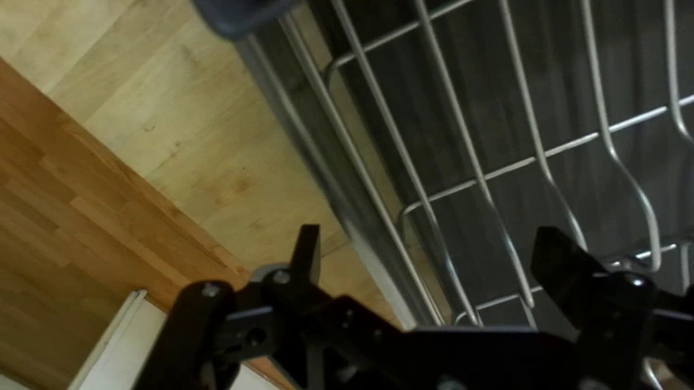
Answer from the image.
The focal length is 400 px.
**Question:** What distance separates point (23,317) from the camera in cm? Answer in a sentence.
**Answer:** The distance between the lens and point (23,317) is 165.6cm.

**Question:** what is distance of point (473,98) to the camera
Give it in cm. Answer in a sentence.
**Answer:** Looking through the camera, point (473,98) is about 19.5cm away.

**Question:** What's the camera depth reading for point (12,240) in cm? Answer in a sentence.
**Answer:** The camera's distance to point (12,240) comes out to 146.1cm.

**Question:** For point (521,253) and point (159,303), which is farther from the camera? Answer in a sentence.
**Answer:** Depth comparison of point (521,253) and point (159,303): the farther is point (159,303).

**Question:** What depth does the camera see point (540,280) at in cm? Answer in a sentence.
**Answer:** The z-distance from the camera to point (540,280) is 15.4cm.

